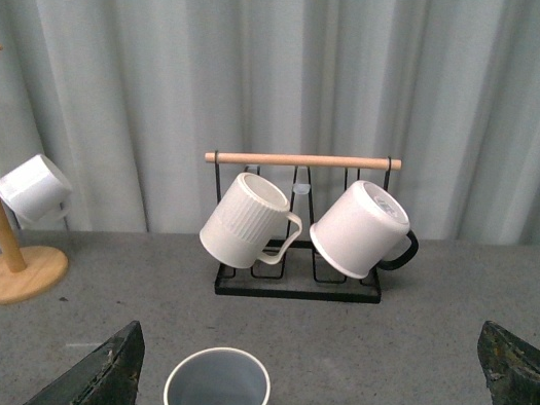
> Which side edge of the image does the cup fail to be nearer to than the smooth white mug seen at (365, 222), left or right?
right
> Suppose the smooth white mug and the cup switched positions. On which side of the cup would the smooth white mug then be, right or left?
left
